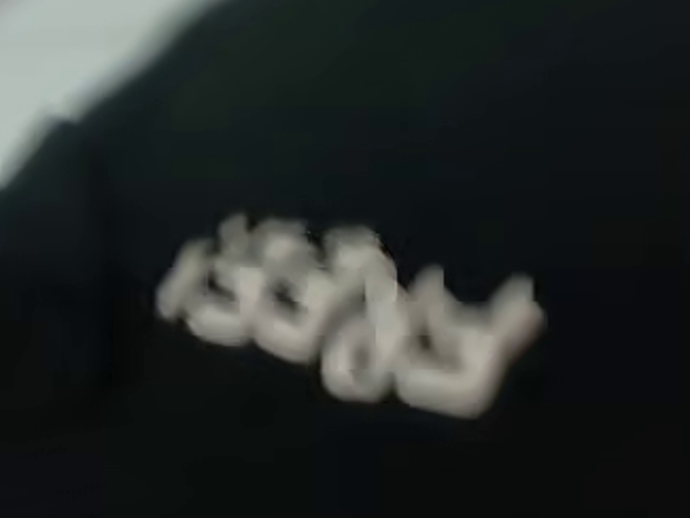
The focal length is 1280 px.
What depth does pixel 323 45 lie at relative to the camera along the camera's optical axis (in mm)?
640

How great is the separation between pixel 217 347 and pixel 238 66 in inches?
8.85

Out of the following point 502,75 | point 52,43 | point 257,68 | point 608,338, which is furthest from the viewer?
point 52,43

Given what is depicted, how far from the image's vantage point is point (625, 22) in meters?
0.524

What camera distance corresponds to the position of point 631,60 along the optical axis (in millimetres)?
501

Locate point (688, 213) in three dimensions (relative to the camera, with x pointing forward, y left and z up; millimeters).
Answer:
(418, -110, 15)

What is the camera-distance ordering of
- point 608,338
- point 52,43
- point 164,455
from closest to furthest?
1. point 608,338
2. point 164,455
3. point 52,43

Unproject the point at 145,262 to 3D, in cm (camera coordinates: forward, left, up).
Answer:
(56.1, 8.8, -0.1)

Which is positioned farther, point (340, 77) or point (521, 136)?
point (340, 77)

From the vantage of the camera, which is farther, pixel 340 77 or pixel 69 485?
pixel 340 77

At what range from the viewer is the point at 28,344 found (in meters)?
0.553

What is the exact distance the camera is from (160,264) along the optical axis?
0.554m

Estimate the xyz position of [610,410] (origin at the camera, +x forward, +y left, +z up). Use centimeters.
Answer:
(37.0, -7.5, -4.3)

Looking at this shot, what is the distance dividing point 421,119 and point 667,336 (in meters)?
0.191

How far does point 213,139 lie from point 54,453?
19.3 centimetres

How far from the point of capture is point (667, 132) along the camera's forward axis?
1.492 feet

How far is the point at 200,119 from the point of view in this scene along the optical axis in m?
0.643

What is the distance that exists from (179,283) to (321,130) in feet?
0.326

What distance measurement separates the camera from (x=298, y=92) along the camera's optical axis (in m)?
0.616

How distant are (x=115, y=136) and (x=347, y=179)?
0.180 meters

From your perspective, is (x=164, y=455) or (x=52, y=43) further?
(x=52, y=43)

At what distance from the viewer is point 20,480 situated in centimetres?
48.6

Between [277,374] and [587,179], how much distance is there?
5.09 inches
